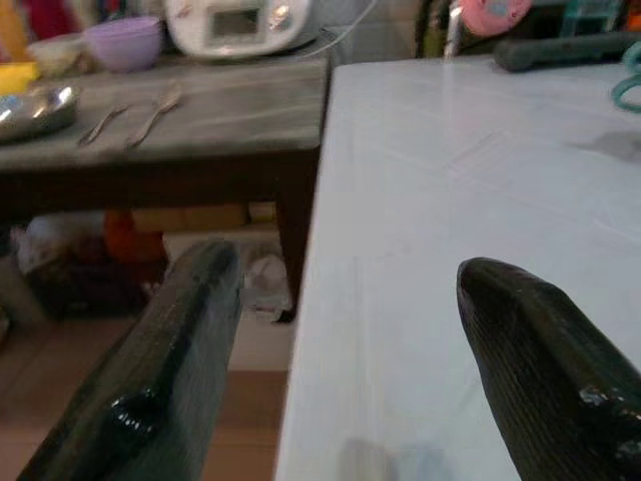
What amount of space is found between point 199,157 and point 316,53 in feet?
1.451

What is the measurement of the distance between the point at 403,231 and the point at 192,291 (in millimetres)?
198

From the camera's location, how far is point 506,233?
24.6 centimetres

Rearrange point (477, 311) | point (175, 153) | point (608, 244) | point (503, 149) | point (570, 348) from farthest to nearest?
1. point (175, 153)
2. point (503, 149)
3. point (608, 244)
4. point (477, 311)
5. point (570, 348)

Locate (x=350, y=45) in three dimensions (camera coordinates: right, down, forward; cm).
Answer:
(6.4, -47.9, 101.4)

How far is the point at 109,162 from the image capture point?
1.485 ft

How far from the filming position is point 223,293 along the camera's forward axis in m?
0.084

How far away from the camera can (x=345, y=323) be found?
195 mm

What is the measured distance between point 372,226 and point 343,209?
31mm

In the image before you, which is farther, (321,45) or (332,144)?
(321,45)

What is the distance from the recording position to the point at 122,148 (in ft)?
1.446

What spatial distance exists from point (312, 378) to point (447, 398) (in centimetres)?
5.4

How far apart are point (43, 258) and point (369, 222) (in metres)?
1.200

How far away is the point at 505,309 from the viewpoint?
78 mm

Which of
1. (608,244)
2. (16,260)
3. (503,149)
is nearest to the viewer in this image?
(608,244)

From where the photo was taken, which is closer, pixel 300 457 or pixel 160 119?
pixel 300 457

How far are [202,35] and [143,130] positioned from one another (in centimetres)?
38.6

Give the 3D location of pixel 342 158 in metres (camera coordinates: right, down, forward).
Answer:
(0.016, -0.070, 0.362)

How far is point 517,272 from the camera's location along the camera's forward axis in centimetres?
8.5

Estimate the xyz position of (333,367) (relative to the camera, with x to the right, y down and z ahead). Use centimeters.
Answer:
(0.4, 5.5, 17.3)

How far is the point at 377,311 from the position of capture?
0.201 metres

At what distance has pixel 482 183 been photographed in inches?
11.90

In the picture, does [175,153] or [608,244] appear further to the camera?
[175,153]
